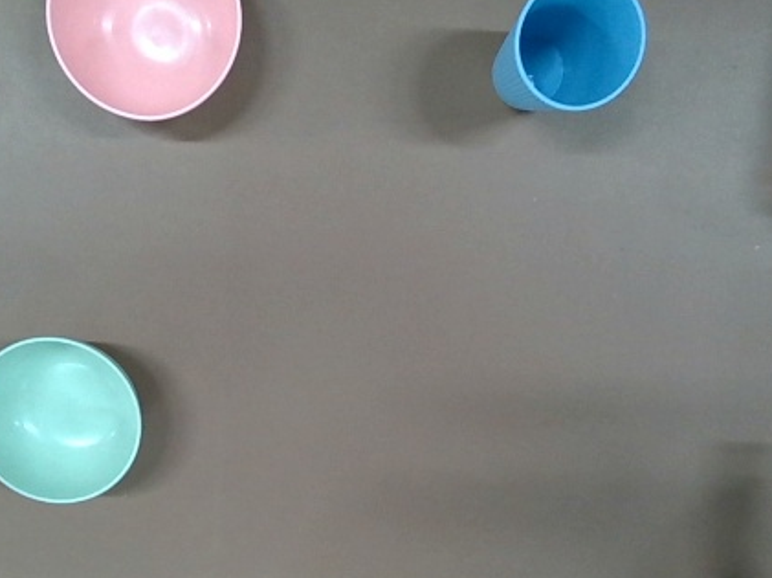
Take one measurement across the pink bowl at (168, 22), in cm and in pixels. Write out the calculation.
Physical size ≈ 13.5 cm
Opposite edges: (48, 22), (241, 22)
Apparent size = 241 − 48 = 193 px
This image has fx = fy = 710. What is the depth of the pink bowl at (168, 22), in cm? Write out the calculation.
Depth = focal length × physical size / apparent size = 710 × 13.5 / 193 = 49.7 cm
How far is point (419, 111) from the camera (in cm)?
55.1
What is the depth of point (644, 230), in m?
0.572
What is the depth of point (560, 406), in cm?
60.4
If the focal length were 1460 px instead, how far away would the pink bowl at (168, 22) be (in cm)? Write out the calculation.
Depth = focal length × physical size / apparent size = 1460 × 13.5 / 193 = 102.1 cm
